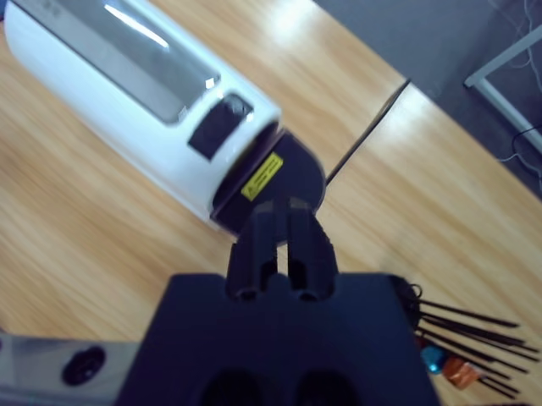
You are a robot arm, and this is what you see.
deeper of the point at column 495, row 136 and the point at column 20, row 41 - the point at column 495, row 136
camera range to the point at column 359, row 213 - 40.7 centimeters
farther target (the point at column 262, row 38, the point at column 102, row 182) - the point at column 262, row 38
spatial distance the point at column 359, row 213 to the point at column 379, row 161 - 9.7 centimeters
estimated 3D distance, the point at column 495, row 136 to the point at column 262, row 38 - 156.8 centimeters
